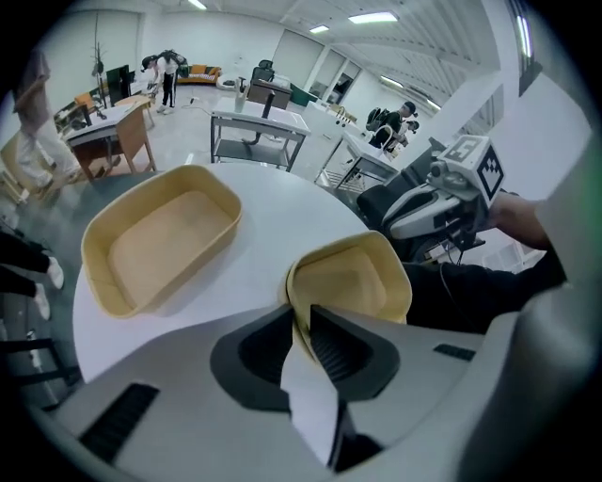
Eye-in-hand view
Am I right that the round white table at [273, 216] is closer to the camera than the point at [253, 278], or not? No
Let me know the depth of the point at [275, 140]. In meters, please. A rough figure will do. Depth: 2.08 meters.
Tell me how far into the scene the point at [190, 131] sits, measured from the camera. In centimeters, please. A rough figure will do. 154 centimeters from the camera.
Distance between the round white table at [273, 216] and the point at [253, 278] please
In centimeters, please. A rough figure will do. Just about 10 centimeters.
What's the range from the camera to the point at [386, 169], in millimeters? It's roughly 1365 millimeters from the lens.
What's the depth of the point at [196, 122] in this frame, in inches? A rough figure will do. The point at [196, 122] sits about 66 inches away.
